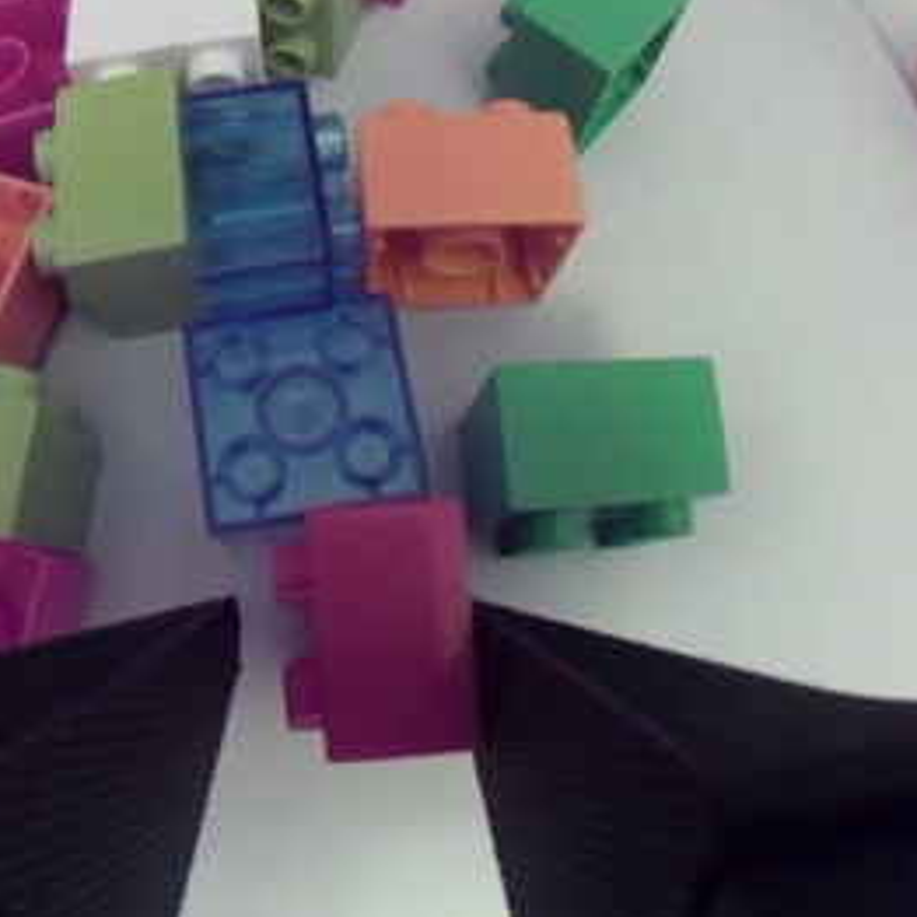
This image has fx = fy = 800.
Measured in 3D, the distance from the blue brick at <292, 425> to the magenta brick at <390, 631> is 1.3 inches.
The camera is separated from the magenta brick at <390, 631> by 3.6 inches.
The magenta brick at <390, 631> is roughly 0.8 inches across.
